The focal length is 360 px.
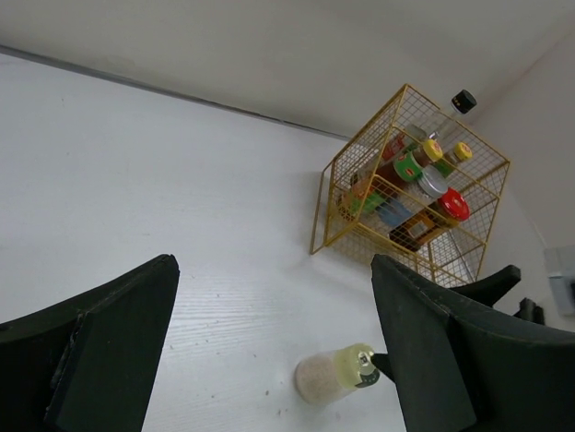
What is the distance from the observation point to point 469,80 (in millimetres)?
828

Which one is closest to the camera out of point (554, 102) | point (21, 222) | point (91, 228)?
point (21, 222)

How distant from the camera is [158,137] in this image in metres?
0.561

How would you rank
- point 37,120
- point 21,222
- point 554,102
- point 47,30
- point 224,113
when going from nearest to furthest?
point 21,222
point 37,120
point 47,30
point 224,113
point 554,102

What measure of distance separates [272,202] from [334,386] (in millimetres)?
309

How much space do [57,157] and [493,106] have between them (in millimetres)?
948

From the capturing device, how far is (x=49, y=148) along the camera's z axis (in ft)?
1.503

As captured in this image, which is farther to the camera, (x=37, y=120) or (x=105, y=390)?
(x=37, y=120)

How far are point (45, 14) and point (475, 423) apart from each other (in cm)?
63.9

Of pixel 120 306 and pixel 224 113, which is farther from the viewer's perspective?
pixel 224 113

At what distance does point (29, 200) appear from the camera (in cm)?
41.2

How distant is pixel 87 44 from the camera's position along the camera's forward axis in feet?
1.764

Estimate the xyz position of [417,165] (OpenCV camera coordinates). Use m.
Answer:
(0.195, -0.075, 0.538)

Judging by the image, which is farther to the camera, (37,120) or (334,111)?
(334,111)

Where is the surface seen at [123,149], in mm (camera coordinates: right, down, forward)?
(-236, -96, 516)

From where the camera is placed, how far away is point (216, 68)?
62.9cm

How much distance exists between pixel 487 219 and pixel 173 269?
0.899 meters

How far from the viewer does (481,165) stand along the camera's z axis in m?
0.910

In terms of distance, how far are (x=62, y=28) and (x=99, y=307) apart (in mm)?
579

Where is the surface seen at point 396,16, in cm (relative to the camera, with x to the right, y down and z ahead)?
(19.2, -35.1, 63.5)

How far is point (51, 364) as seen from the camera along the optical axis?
0.225ft

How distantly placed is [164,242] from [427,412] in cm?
43.0

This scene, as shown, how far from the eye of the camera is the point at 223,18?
0.559 meters
